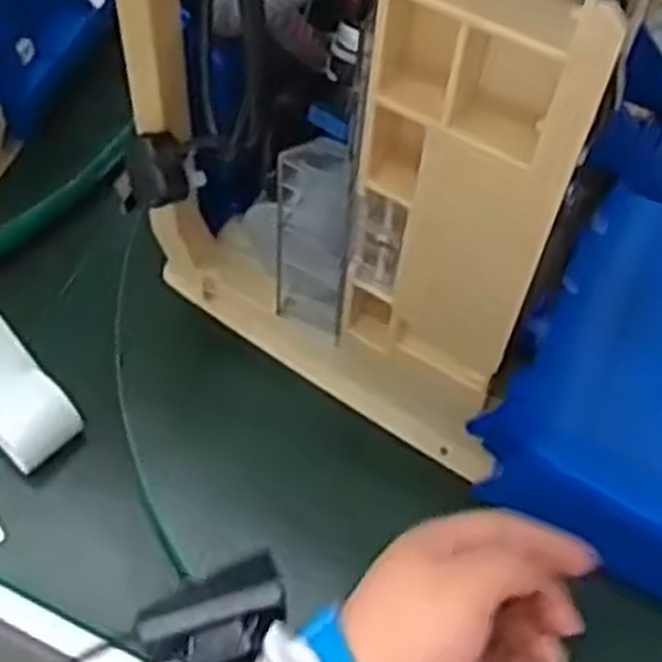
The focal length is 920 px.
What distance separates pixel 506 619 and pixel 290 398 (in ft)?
1.34

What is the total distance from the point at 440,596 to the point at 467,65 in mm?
242

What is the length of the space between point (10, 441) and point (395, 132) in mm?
353

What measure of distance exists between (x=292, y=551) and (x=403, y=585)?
47.7 centimetres

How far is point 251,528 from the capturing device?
2.889 ft

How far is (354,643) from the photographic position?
432mm

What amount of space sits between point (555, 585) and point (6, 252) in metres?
0.51

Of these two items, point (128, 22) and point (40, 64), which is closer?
point (128, 22)

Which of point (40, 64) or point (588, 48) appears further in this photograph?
point (40, 64)

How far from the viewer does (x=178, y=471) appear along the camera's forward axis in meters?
0.84

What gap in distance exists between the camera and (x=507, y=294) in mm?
501

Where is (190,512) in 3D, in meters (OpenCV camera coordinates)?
(-0.128, 0.161, 0.855)

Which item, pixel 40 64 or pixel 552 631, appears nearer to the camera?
pixel 552 631

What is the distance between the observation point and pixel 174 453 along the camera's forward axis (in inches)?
32.94

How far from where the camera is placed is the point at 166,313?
0.79 metres

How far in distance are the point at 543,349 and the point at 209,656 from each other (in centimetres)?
31.1

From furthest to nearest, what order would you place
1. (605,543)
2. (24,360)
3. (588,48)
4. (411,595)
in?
(24,360) > (605,543) > (411,595) > (588,48)

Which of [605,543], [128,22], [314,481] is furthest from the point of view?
[314,481]

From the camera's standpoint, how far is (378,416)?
66.9cm

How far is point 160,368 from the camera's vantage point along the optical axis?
80.3 cm

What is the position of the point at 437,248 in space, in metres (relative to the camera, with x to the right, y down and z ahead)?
(0.058, -0.046, 0.508)

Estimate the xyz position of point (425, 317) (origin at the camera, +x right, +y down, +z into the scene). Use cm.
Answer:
(5.6, -0.9, 55.9)

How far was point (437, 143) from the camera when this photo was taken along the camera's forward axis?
44.9cm
